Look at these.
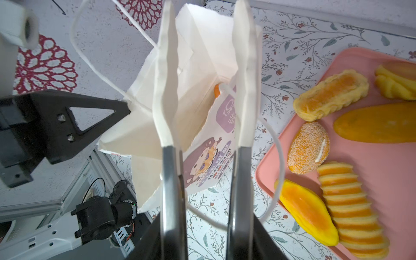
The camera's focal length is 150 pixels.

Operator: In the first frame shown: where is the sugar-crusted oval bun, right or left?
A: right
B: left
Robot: A: right
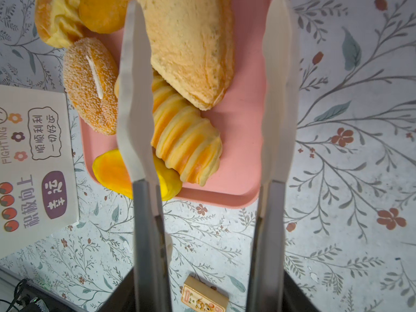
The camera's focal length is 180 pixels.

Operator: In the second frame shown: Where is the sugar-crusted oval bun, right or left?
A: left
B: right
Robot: A: left
